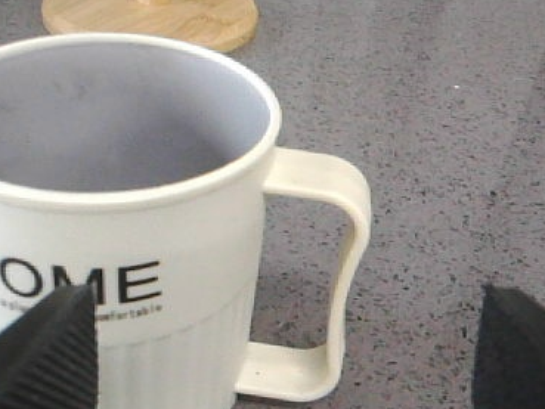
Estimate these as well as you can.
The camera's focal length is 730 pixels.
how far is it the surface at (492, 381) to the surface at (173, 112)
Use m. Looks like 0.132 m.
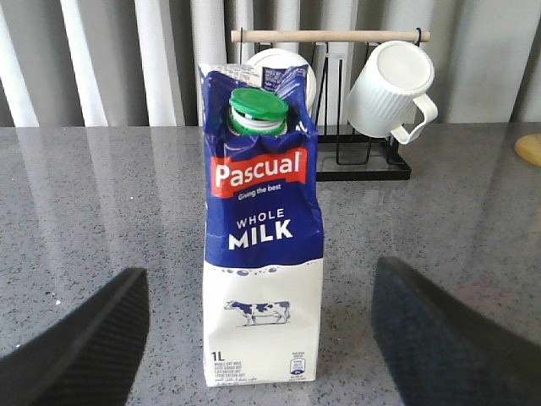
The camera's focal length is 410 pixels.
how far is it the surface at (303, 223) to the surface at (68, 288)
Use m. Looks like 0.250 m.
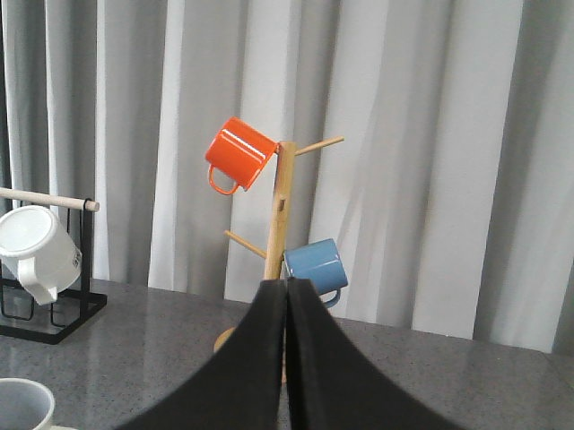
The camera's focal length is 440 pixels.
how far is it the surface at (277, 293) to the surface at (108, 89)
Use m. Looks like 0.692 m.
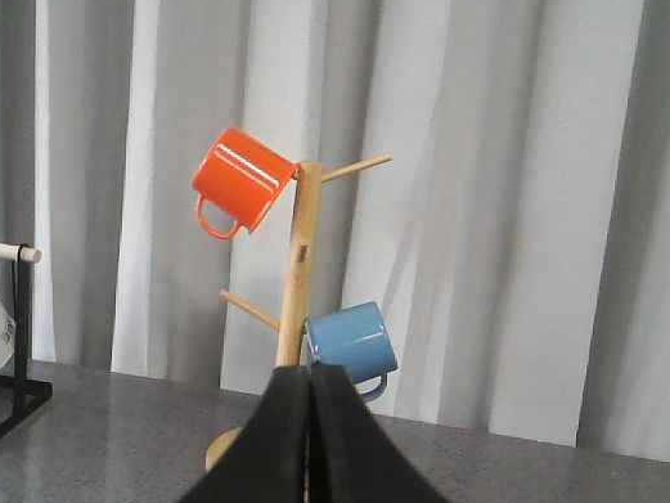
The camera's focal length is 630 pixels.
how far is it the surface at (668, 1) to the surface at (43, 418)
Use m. Looks like 0.742 m.
